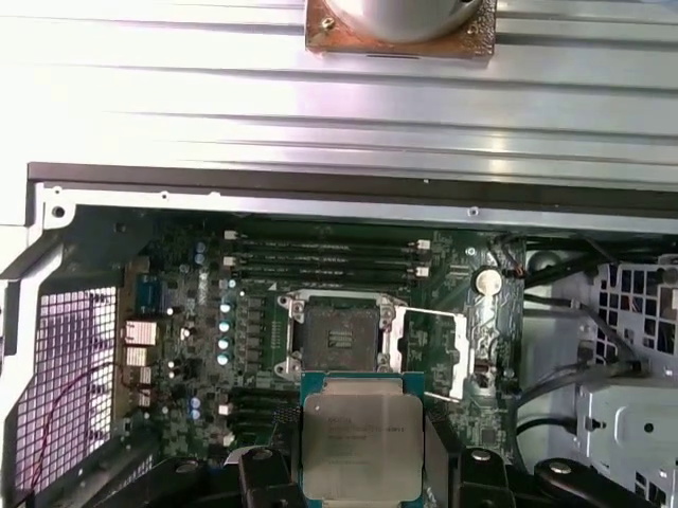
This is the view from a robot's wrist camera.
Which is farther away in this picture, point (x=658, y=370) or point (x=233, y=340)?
Point (x=233, y=340).
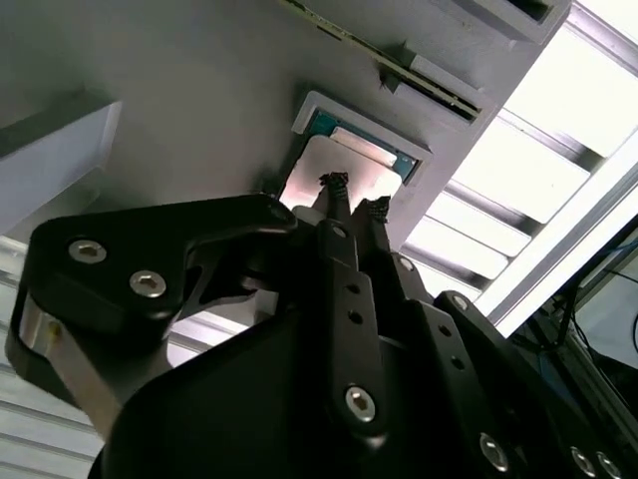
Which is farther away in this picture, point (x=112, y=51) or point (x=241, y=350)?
Point (x=112, y=51).
